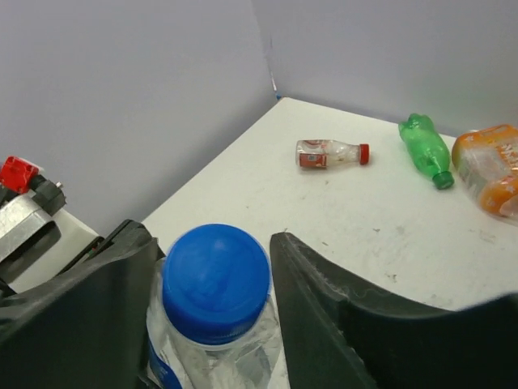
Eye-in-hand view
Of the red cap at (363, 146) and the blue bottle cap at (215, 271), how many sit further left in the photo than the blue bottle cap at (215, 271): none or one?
None.

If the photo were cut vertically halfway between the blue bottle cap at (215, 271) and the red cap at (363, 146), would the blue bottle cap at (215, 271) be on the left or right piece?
Left.

